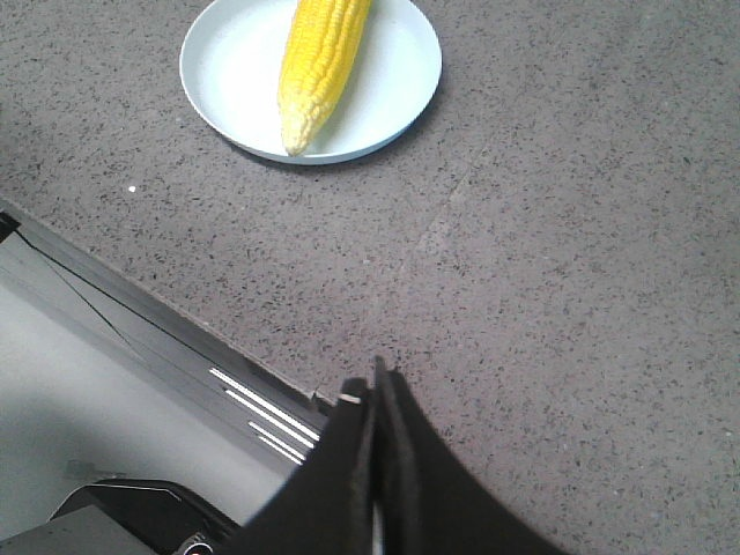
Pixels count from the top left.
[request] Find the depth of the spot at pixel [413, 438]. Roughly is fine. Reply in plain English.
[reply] From the viewpoint of this photo, the spot at pixel [413, 438] is 0.09 m away.
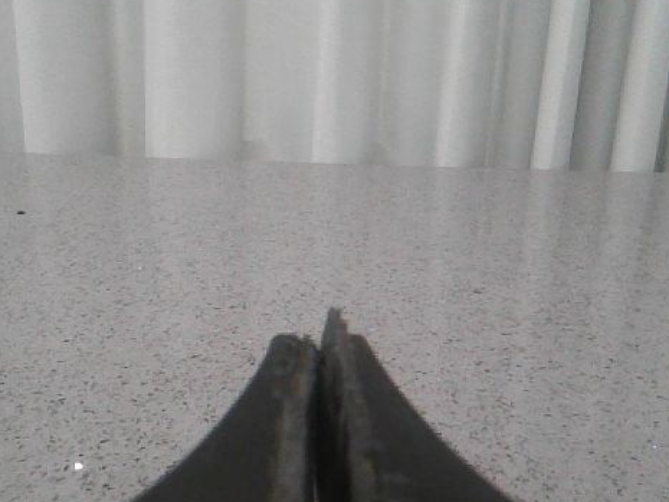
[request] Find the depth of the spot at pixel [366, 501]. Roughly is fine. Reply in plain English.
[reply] From the viewpoint of this photo, the spot at pixel [366, 501] is 0.07 m away.
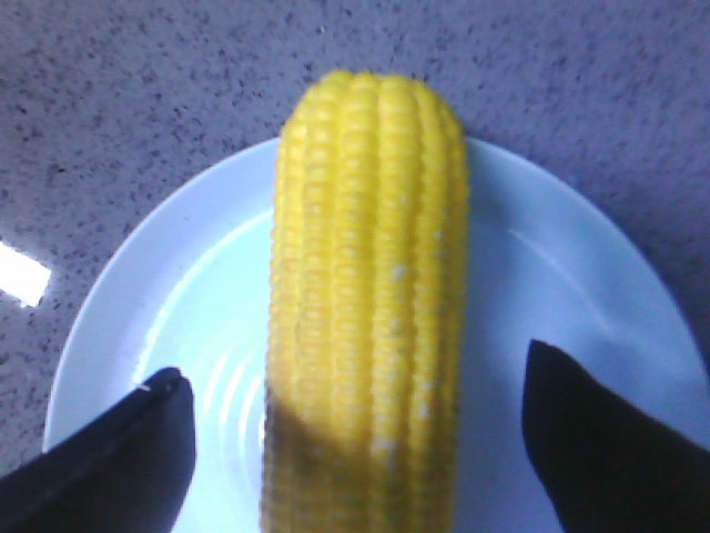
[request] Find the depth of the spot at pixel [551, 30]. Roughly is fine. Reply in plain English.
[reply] From the viewpoint of this photo, the spot at pixel [551, 30] is 0.18 m away.
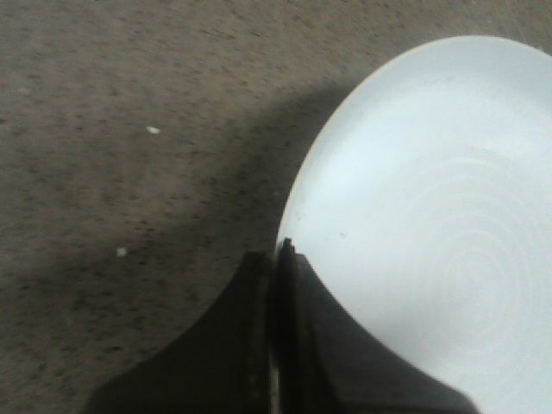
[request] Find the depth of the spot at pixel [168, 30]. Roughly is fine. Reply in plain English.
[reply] From the viewpoint of this photo, the spot at pixel [168, 30] is 0.22 m away.
